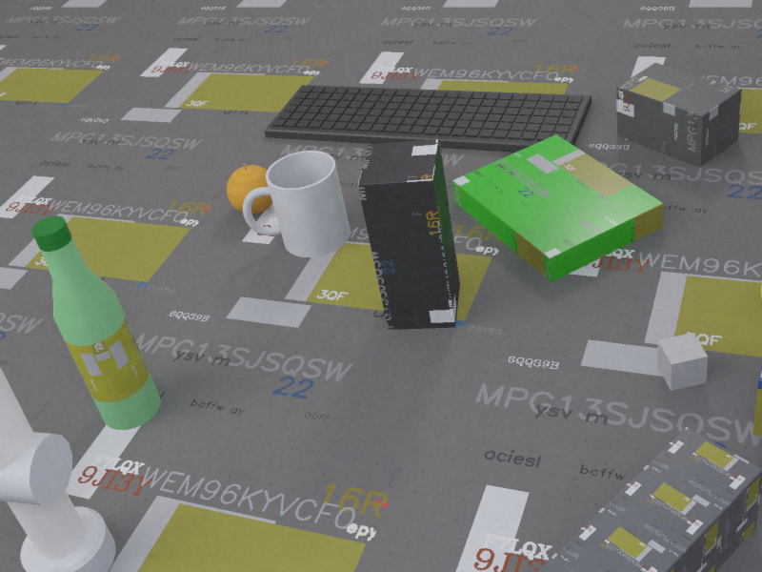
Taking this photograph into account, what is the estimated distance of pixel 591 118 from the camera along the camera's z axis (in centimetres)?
130.0

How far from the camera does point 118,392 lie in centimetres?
95.7

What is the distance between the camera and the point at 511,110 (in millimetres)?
1317

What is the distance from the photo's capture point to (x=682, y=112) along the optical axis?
1.15 meters

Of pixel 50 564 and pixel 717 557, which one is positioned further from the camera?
pixel 50 564

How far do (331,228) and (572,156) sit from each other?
300mm

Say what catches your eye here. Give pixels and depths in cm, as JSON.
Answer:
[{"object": "box", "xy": [557, 206], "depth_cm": 110.5}, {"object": "mug", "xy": [307, 208], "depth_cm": 111.9}]

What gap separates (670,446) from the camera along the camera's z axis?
771mm

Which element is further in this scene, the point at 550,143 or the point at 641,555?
the point at 550,143

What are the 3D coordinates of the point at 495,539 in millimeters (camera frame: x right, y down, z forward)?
(95, 209, 817)

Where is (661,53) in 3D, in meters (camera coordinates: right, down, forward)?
(0.398, -0.329, 1.404)

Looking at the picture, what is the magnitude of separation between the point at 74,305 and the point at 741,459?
0.58m

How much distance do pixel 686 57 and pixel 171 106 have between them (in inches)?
30.07

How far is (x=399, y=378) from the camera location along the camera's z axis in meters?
0.98

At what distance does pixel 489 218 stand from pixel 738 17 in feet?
1.97

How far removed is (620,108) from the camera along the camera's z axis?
4.023 feet

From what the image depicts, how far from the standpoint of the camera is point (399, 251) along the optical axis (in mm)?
970
